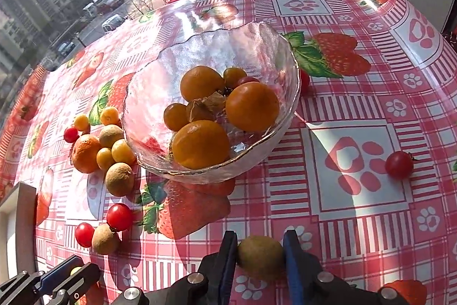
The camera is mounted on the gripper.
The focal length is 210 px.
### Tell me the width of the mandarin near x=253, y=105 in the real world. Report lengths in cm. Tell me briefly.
3.5 centimeters

